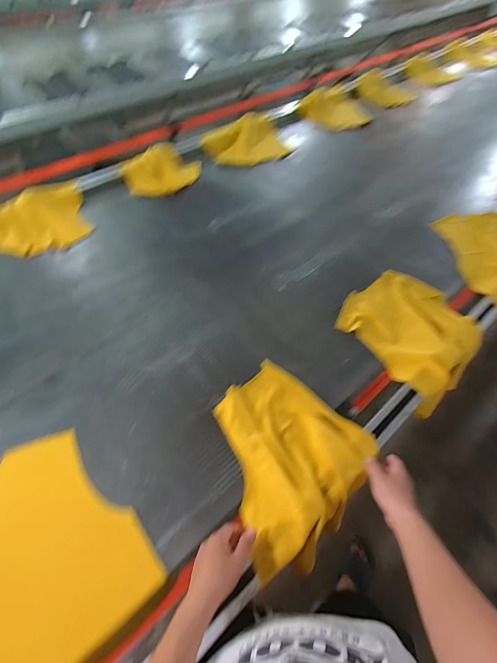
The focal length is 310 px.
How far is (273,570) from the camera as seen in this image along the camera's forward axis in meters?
0.56

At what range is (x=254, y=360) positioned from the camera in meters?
0.81

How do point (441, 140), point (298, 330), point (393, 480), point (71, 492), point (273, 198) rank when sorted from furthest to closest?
point (441, 140) → point (273, 198) → point (298, 330) → point (71, 492) → point (393, 480)

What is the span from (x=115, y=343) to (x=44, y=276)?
355 mm

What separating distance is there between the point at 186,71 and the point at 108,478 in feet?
8.39

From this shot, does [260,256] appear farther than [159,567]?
Yes

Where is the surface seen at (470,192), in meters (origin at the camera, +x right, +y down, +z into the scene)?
(1.199, -0.748, 1.673)

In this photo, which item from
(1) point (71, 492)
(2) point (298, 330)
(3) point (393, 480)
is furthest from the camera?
(2) point (298, 330)

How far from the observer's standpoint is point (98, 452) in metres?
0.69

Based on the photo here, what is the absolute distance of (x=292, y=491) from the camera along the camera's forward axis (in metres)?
0.61

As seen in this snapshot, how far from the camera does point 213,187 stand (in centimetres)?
123.3

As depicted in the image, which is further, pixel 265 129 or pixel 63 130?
pixel 63 130

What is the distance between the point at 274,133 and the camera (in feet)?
4.97

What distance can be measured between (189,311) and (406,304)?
644 mm

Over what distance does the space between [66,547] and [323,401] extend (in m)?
0.61

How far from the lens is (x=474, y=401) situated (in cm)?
183.2

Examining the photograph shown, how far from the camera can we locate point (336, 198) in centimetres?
125.2

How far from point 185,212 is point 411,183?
35.88 inches

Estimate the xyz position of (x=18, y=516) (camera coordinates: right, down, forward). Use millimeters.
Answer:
(-458, 367, 617)

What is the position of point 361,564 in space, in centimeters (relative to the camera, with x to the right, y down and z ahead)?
(44.4, 91.3, 121.5)

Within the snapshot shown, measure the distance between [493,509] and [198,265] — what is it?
65.92 inches

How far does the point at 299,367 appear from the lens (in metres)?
0.81

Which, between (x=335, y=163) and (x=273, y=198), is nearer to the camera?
(x=273, y=198)
